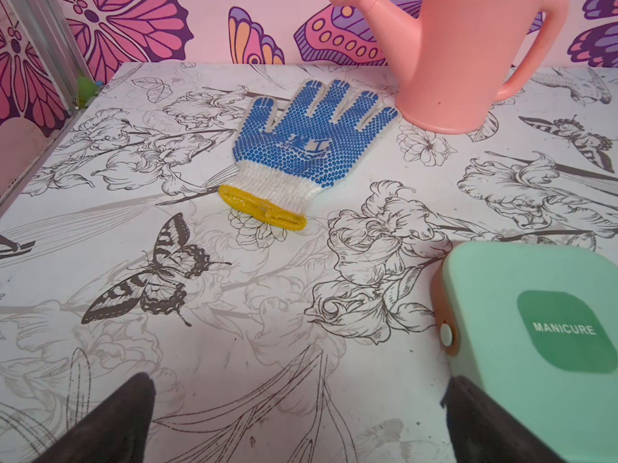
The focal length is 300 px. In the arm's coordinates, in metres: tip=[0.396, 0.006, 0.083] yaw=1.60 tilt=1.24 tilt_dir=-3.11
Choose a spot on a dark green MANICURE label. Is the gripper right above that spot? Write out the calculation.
Dark green MANICURE label: at (570, 337)
Spot straight below the gripper: (299, 441)
Offset right in the image ≈ 0.137 m
Offset up in the image ≈ 0.037 m
Image right, in the arm's axes = (cos(yaw), sin(yaw)) = (cos(1.60), sin(1.60)) = (-0.029, 1.000)
Image up, in the arm's axes = (-sin(yaw), cos(yaw)) = (-1.000, -0.029)
Move = offset right · image right + offset up · image up = 0.137 · (-0.029, 1.000) + 0.037 · (-1.000, -0.029) = (-0.041, 0.136) m
Target = tip + move = (0.396, 0.006) + (-0.041, 0.136) = (0.355, 0.142) m
Length of the move = √((-0.041)² + 0.136²) = 0.142 m
Lined up (within 0.02 m)? 0.142 ≥ 0.02, so no
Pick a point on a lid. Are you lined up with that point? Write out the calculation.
Lid: at (581, 362)
Spot straight below the gripper: (299, 441)
Offset right in the image ≈ 0.136 m
Offset up in the image ≈ 0.026 m
Image right, in the arm's axes = (cos(yaw), sin(yaw)) = (cos(1.60), sin(1.60)) = (-0.029, 1.000)
Image up, in the arm's axes = (-sin(yaw), cos(yaw)) = (-1.000, -0.029)
Move = offset right · image right + offset up · image up = 0.136 · (-0.029, 1.000) + 0.026 · (-1.000, -0.029) = (-0.030, 0.135) m
Target = tip + move = (0.396, 0.006) + (-0.030, 0.135) = (0.366, 0.141) m
Length of the move = √((-0.030)² + 0.135²) = 0.138 m
Lined up (within 0.02 m)? 0.138 ≥ 0.02, so no
